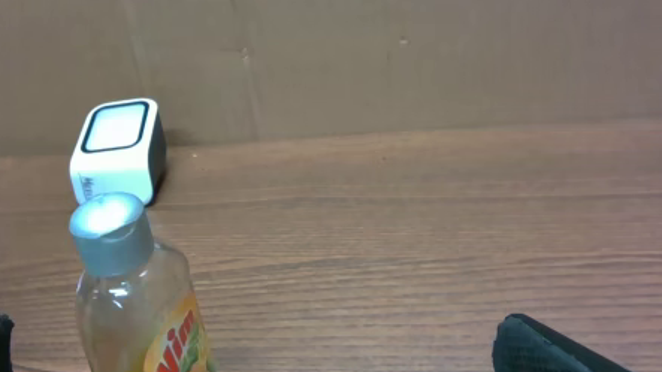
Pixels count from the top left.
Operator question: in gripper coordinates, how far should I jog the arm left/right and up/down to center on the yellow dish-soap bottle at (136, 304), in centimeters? Left 5.6 cm / down 7.4 cm
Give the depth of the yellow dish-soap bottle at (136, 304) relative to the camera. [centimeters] Approx. 21.2 cm
